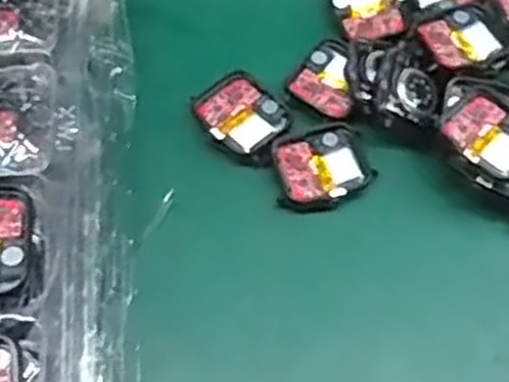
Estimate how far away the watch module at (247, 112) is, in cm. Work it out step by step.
Opposite edges: (198, 95), (266, 163)
Real size: about 4.7 cm
Apparent size = sqrt((266 - 198)^2 + (163 - 95)^2) = 96 px
Focal length: about 770 px
Depth = focal length * real size / apparent size = 770 * 4.7 / 96 = 37.7 cm
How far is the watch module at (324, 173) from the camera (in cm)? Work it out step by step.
Opposite edges: (279, 199), (376, 172)
Real size: about 4.8 cm
Apparent size = sqrt((376 - 279)^2 + (199 - 172)^2) = 101 px
Depth = focal length * real size / apparent size = 770 * 4.8 / 101 = 36.6 cm
